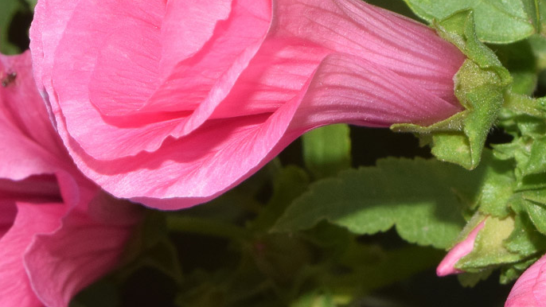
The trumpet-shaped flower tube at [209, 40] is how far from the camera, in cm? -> 16.5
